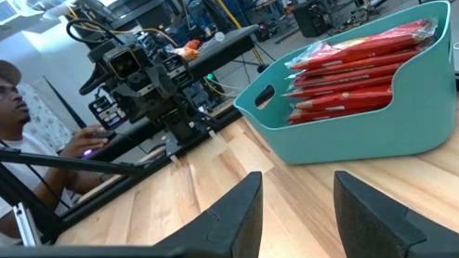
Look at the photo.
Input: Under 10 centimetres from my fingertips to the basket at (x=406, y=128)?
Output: No
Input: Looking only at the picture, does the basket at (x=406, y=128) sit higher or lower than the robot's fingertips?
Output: Higher
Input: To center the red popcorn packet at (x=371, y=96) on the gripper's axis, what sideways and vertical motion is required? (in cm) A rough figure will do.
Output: Right 11 centimetres and down 3 centimetres
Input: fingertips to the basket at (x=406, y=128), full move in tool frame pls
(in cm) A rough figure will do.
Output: Right 13 centimetres, down 5 centimetres and forward 20 centimetres
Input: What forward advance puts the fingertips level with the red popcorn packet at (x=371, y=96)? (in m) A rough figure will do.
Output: 0.26 metres
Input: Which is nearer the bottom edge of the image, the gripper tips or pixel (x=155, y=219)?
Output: Pixel (x=155, y=219)
